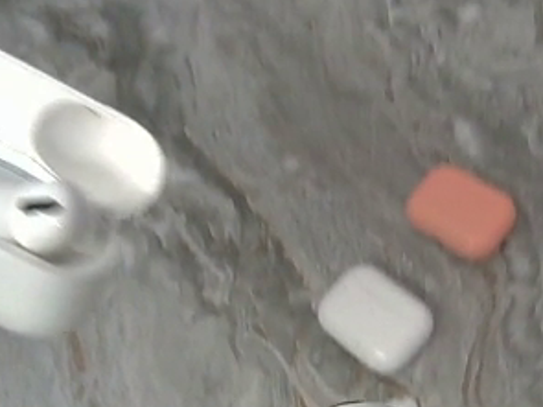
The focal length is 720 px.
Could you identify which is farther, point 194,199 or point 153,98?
point 153,98

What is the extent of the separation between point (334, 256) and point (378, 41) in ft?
0.571

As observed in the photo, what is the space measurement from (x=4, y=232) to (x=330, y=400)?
26.4 centimetres

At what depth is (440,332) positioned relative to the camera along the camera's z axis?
380 millimetres

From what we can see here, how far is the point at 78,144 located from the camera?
0.167 metres

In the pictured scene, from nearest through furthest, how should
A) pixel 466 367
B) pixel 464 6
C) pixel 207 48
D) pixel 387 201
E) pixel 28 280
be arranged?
pixel 28 280, pixel 466 367, pixel 387 201, pixel 464 6, pixel 207 48

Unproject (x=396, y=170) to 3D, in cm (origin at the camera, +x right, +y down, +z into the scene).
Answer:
(7.8, -2.1, 44.4)

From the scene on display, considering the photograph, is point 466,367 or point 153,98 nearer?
point 466,367

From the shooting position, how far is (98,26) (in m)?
0.596

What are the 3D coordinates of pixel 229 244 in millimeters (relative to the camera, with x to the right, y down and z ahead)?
(-24, 25, 449)

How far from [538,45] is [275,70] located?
18.5 cm

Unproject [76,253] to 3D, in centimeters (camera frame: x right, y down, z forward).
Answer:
(-3.8, 1.0, 15.2)

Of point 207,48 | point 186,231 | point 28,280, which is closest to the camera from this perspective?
point 28,280

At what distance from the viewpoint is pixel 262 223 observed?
45.0 cm

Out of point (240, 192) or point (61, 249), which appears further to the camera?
point (240, 192)

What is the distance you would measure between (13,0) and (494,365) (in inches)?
19.78

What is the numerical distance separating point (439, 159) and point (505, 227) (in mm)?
71

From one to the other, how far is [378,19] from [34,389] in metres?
0.331

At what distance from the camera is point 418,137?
17.84 inches

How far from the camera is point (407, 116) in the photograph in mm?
464

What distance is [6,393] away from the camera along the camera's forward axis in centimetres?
43.7

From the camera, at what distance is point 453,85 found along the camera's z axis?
1.534 feet

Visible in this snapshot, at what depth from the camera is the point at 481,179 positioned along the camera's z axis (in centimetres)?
42.3
